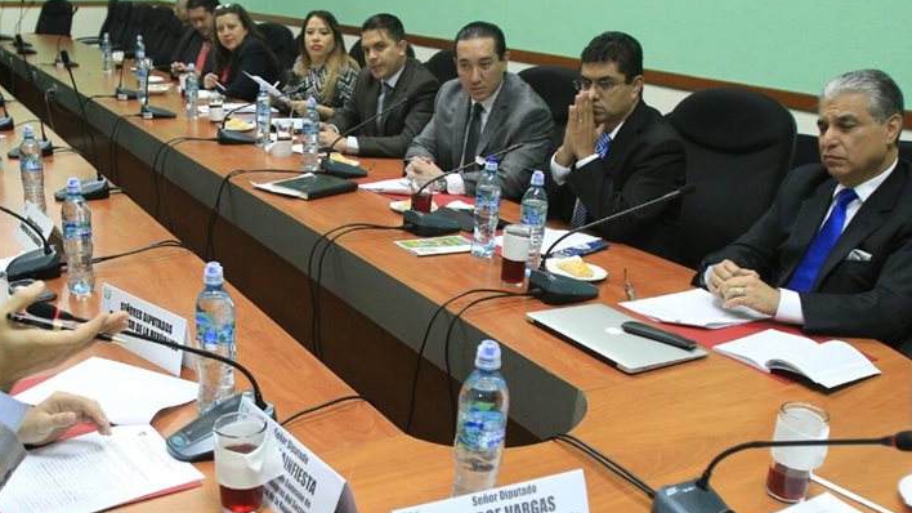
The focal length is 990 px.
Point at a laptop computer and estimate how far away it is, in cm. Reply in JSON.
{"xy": [611, 338], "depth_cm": 173.6}
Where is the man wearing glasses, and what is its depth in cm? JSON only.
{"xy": [615, 145], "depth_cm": 269.0}
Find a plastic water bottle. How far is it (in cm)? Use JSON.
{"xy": [481, 424], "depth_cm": 120.5}
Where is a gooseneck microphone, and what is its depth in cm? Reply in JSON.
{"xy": [709, 503], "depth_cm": 116.8}
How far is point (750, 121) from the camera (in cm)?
269.0
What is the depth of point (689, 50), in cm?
346.1
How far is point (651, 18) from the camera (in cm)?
359.6
